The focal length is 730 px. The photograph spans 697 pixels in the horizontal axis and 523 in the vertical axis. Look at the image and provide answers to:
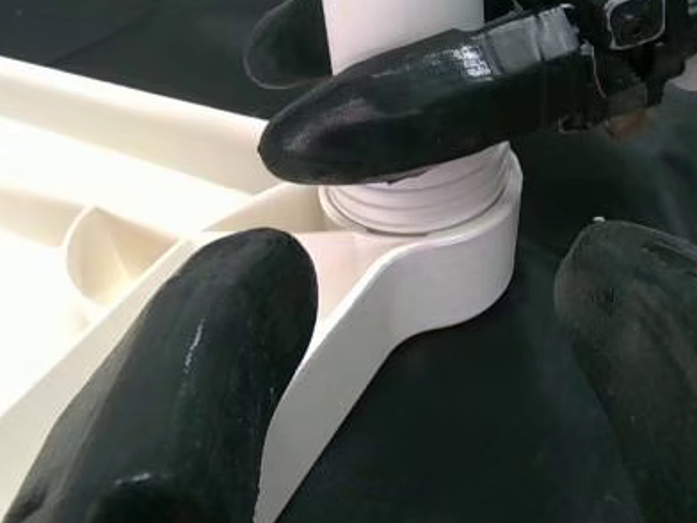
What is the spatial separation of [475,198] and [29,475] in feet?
0.434

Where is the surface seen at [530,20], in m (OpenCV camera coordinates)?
(0.036, -0.047, 0.139)

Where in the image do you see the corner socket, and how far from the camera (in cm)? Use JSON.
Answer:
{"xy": [422, 264], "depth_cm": 18.3}

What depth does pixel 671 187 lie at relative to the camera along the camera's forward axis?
232mm

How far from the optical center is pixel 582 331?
0.094 metres

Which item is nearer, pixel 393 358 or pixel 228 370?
pixel 228 370

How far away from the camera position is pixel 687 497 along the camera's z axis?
0.226ft

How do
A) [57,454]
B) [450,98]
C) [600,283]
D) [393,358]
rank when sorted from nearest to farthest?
[57,454], [600,283], [450,98], [393,358]

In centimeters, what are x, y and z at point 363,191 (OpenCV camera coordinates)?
(0.4, -1.7, 17.6)

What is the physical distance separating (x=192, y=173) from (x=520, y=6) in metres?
0.108

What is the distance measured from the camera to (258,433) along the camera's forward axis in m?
0.078

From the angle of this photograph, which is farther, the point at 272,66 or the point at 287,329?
the point at 272,66

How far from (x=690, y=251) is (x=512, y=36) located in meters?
0.074

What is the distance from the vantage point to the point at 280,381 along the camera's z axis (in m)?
0.088

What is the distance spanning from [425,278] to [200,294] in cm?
11.5

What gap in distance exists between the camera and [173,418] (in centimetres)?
6.3

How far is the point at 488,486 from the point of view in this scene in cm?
16.9

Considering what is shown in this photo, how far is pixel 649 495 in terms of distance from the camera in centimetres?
7.7
